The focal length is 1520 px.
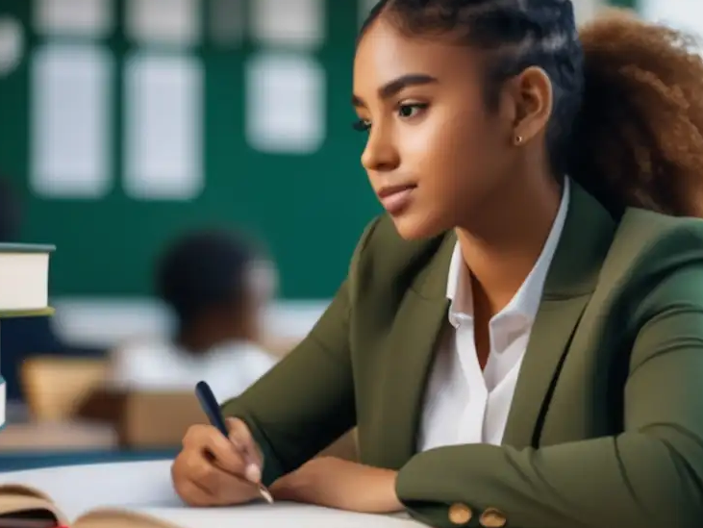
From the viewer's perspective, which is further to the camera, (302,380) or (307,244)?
(307,244)

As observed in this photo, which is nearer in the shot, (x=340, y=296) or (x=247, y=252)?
(x=340, y=296)

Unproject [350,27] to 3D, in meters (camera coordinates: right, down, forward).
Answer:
(-0.01, -1.54, 9.86)

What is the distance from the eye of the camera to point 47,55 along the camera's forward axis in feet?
29.6

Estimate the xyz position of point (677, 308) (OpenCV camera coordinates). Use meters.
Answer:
(0.28, 0.04, 1.33)

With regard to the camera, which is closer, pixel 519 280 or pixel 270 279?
pixel 519 280

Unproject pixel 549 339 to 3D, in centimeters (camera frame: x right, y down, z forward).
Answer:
(18, 7, 137)

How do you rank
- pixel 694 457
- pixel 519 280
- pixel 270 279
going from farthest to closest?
pixel 270 279 > pixel 519 280 > pixel 694 457

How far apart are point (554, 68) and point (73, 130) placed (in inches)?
308

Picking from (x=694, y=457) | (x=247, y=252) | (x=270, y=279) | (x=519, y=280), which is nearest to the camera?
(x=694, y=457)

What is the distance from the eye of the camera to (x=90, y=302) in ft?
29.4

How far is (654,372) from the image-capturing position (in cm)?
129

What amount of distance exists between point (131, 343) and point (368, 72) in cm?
756

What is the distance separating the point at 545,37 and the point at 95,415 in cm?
224

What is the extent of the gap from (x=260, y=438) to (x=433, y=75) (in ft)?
1.42

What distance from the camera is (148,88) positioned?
9.27 meters

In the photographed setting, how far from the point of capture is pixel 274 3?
964 centimetres

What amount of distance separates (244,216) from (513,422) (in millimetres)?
8215

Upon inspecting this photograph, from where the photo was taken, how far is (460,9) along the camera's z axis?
4.54ft

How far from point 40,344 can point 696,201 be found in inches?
167

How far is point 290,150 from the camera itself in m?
9.70

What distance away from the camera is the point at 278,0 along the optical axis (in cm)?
966

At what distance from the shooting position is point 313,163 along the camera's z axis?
9733 millimetres
